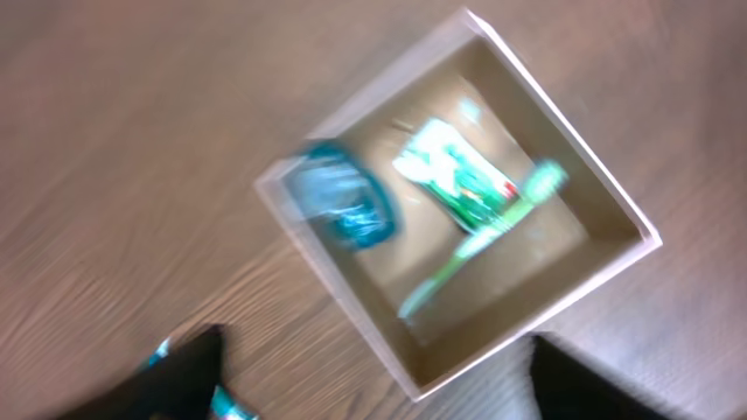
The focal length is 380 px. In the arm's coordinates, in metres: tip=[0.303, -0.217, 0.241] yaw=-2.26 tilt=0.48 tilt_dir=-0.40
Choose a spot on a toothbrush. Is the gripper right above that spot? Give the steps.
Toothbrush: at (545, 180)
Going straight down, the gripper lands at: (414, 249)
Offset right in the picture ≈ 0.109 m
Offset up in the picture ≈ 0.063 m
Picture right, in the arm's axes = (cos(yaw), sin(yaw)) = (cos(-2.26), sin(-2.26)) = (-0.636, -0.772)
Picture up, in the arm's axes = (-sin(yaw), cos(yaw)) = (0.772, -0.636)
Move = offset right × picture right + offset up × picture up = 0.109 × (-0.636, -0.772) + 0.063 × (0.772, -0.636) = (-0.021, -0.124) m
New position = tip + move = (0.303, -0.217) + (-0.021, -0.124) = (0.282, -0.341) m
Distance to move = √((-0.021)² + (-0.124)²) = 0.126 m
Lined up (within 0.02 m)? 0.126 ≥ 0.02, so no
